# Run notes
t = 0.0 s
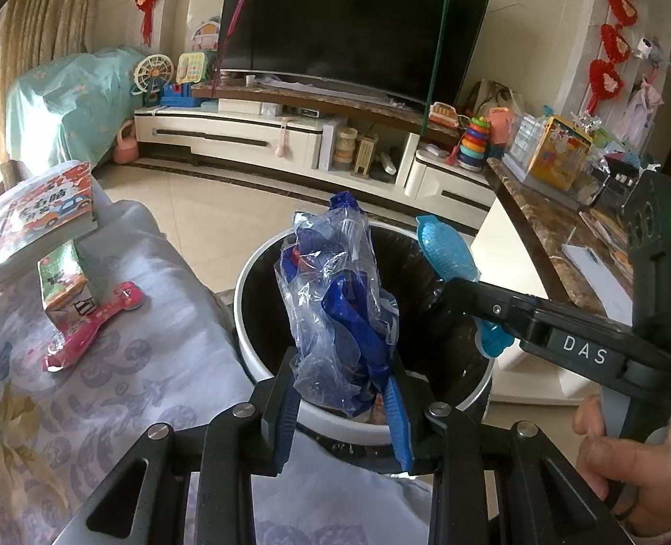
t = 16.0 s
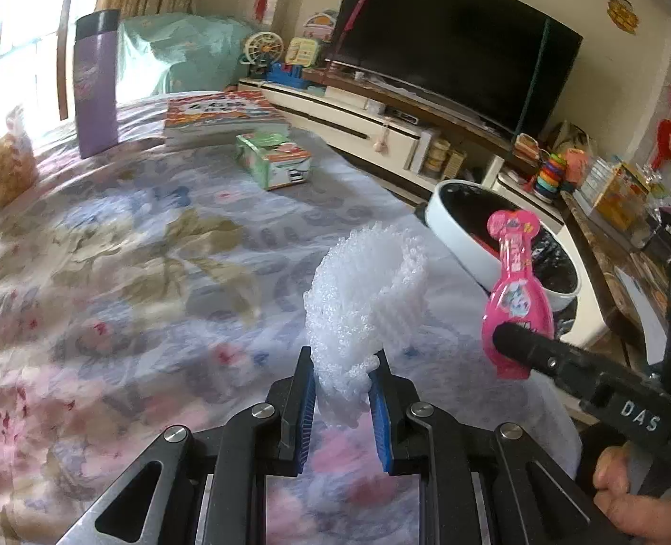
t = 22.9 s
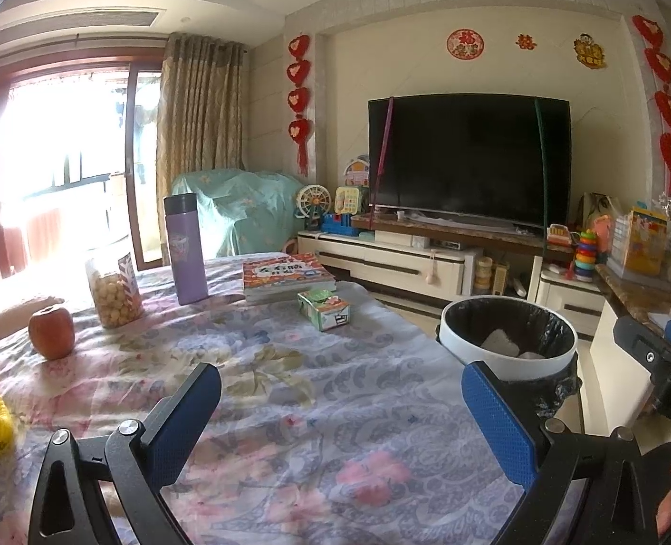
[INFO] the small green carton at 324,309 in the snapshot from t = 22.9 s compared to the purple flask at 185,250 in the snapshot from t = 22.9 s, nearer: small green carton
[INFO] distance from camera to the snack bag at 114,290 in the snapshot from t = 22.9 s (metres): 0.381
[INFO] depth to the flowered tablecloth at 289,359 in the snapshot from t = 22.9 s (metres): 0.326
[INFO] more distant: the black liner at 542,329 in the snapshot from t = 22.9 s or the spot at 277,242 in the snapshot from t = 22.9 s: spot at 277,242 in the snapshot from t = 22.9 s
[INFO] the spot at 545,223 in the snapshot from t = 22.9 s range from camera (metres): 1.122
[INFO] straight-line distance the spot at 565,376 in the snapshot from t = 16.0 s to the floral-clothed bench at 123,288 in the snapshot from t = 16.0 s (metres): 0.252
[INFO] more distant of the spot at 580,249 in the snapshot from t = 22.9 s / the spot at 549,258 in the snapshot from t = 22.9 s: spot at 549,258 in the snapshot from t = 22.9 s
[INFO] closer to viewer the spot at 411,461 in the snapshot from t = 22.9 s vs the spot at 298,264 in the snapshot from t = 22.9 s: spot at 411,461 in the snapshot from t = 22.9 s
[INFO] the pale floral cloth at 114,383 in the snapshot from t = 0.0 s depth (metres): 0.143
